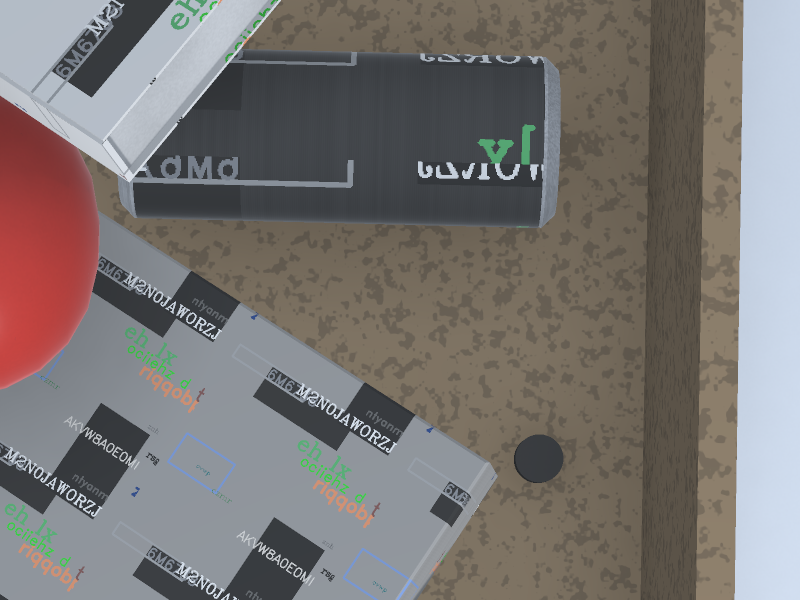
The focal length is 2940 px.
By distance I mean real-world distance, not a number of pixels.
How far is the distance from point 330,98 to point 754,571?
203 mm

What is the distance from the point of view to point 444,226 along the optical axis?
0.937 m

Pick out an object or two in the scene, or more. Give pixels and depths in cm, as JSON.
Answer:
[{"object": "can", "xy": [363, 142], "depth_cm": 88.6}]

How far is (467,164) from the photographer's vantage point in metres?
0.887

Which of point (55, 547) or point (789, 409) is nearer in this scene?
point (55, 547)

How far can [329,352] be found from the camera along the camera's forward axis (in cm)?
93.3

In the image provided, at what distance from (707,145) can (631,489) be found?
18.8cm

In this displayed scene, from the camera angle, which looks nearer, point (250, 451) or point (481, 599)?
point (250, 451)

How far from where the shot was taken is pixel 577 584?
0.928 metres

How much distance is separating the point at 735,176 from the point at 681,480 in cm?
9.0

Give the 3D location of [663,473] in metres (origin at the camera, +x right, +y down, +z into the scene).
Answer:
(0.077, 0.051, 0.860)

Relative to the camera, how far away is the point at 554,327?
93.4 centimetres

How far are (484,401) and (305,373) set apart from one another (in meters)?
0.141

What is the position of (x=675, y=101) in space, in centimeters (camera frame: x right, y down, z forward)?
(8.0, -5.7, 85.1)

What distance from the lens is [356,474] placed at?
794 millimetres

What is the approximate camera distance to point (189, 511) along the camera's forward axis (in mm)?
798

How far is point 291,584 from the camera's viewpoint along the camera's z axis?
2.592 feet
